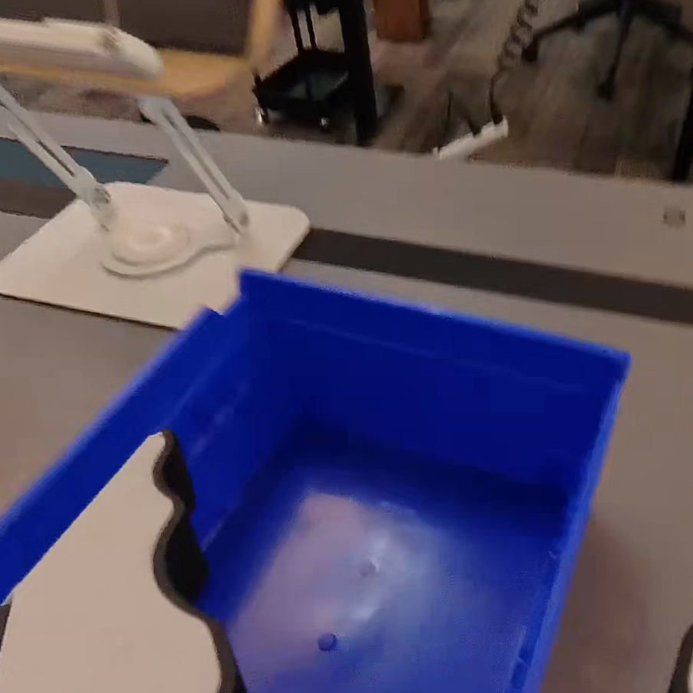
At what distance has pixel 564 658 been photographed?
265 millimetres

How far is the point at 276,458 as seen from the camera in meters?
0.392

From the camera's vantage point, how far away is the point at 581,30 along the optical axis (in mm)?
2747

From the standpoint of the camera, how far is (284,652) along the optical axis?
29.5 cm

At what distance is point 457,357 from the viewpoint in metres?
0.320

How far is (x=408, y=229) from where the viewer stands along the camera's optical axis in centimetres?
56.1

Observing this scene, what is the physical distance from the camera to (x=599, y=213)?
0.539 meters

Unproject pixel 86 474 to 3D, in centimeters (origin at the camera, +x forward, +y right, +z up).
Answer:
(28.7, -10.9, -5.9)

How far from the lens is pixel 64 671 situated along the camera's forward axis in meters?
0.073

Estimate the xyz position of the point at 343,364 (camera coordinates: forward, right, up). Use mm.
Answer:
(364, 2, -14)

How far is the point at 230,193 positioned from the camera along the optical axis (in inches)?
21.28
